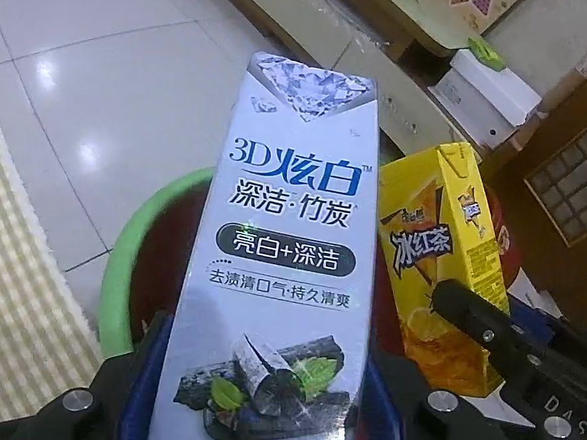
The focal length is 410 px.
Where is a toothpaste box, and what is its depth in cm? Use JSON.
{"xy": [254, 412], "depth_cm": 8.4}
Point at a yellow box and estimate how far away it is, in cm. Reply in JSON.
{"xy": [435, 223], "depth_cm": 18.8}
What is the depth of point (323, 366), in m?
0.09
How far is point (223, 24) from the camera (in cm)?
122.7
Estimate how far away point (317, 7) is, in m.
1.05
